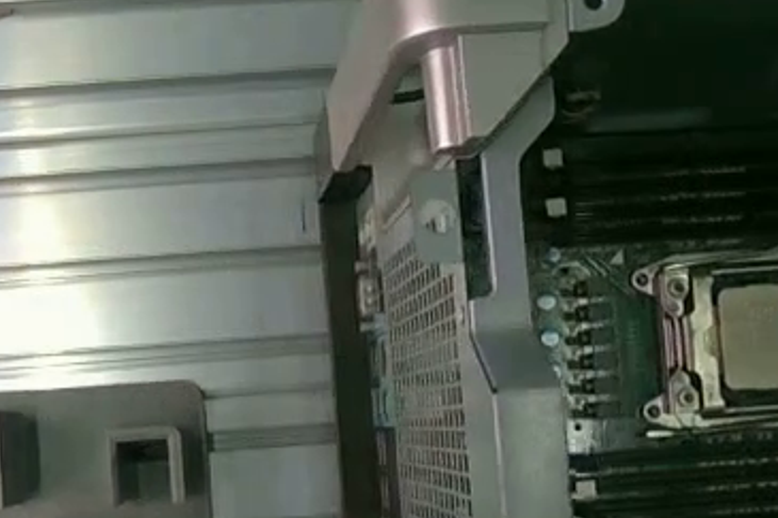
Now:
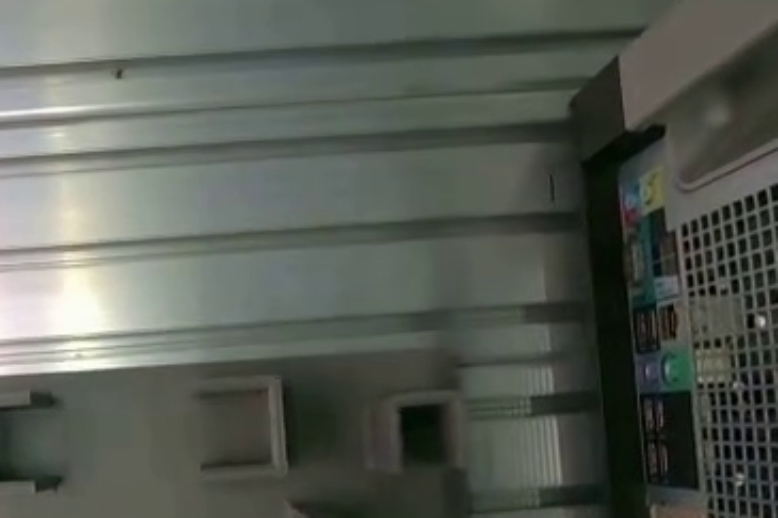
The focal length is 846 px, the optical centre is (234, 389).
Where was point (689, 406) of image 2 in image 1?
[395, 442]
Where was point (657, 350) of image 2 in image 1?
[380, 386]
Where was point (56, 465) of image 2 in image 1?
out of view
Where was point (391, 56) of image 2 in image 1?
[149, 94]
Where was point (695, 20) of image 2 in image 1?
[353, 70]
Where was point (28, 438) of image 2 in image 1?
out of view
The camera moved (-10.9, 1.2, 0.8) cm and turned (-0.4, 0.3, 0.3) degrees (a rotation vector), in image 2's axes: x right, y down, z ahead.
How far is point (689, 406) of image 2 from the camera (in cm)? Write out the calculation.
Match in image 1: (395, 442)
Lens distortion: small
Without the rotation = (395, 442) rotated by (0.4, -0.3, -0.3) degrees = (391, 435)
Shift in x = 391 - 689 = -298 px
Pixels from centre = 391 - 234 = 157 px
Depth = (focal length × move right - pixels from centre × move ahead) / shift = (846 × (-10.9) - 157 × 0.8) / (-298) = (-9221.4 - 125.6) / (-298) = -9347 / (-298) = 31.4 cm
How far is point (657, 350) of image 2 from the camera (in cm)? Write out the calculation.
Match in image 1: (380, 386)
Lens distortion: small
Without the rotation = (380, 386) rotated by (0.4, -0.3, -0.3) degrees = (375, 379)
Shift in x = 375 - 657 = -282 px
Pixels from centre = 375 - 234 = 141 px
Depth = (focal length × move right - pixels from centre × move ahead) / shift = (846 × (-10.9) - 141 × 0.8) / (-282) = (-9221.4 - 112.8) / (-282) = -9334.2 / (-282) = 33.1 cm
